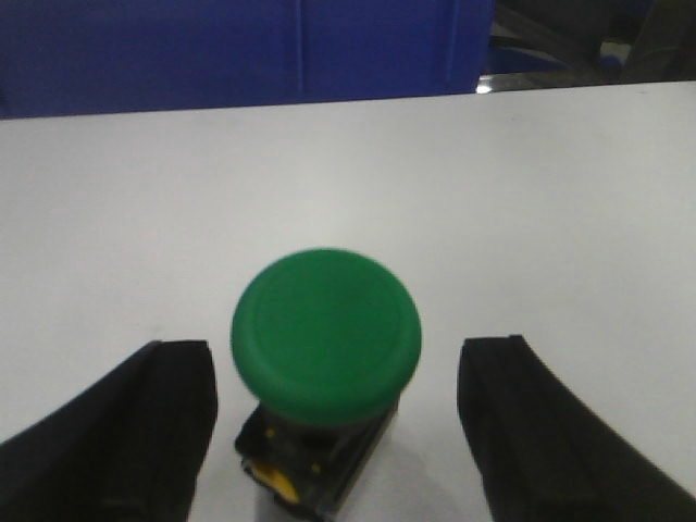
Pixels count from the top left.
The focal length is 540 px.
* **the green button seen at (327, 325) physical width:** 0.038 m.
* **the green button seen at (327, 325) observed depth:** 0.110 m.
